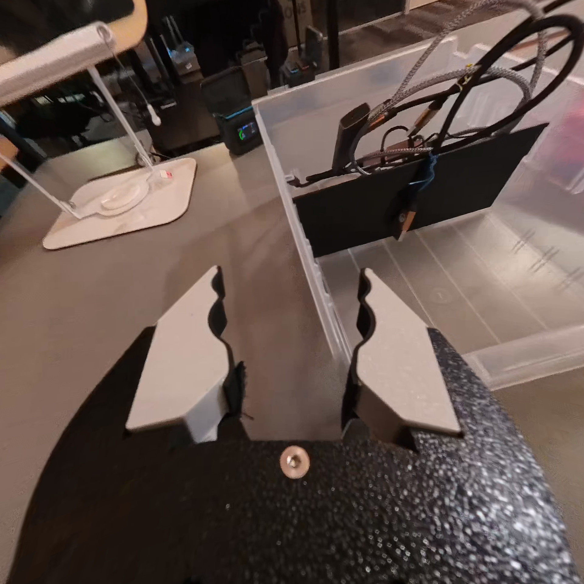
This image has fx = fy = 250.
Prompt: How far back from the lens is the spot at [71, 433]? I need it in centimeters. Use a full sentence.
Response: Along the camera's viewing axis, the spot at [71, 433] is 5.8 centimeters out.

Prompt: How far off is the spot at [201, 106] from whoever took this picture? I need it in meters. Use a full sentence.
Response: The z-distance from the camera to the spot at [201, 106] is 0.483 meters.

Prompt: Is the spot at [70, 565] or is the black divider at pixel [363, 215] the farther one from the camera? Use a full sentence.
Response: Of the pair the spot at [70, 565] and the black divider at pixel [363, 215], the one farther out is the black divider at pixel [363, 215].

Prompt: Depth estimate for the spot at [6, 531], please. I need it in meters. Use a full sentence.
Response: From the lens, the spot at [6, 531] is about 0.172 meters away.

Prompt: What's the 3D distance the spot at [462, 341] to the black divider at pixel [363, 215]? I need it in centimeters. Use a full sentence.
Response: The distance of the spot at [462, 341] from the black divider at pixel [363, 215] is about 12.5 centimeters.

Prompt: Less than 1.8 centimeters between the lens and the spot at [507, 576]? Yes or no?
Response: No.

